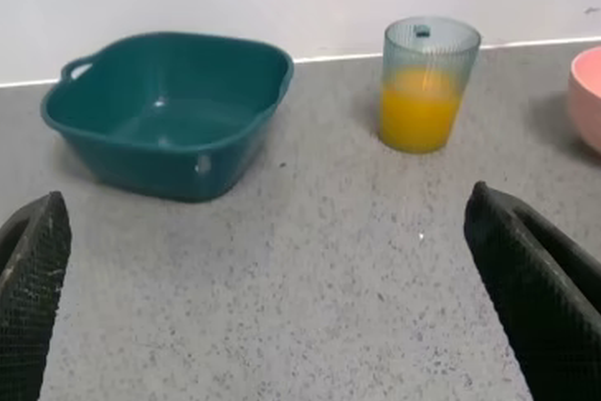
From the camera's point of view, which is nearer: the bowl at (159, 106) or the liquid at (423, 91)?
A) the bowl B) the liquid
B

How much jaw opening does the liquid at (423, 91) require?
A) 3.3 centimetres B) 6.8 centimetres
B

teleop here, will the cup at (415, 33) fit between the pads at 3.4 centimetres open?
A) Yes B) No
B

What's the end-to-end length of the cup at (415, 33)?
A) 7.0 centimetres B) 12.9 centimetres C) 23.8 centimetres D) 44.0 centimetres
B

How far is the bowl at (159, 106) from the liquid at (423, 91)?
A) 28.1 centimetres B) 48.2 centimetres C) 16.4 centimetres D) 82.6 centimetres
A

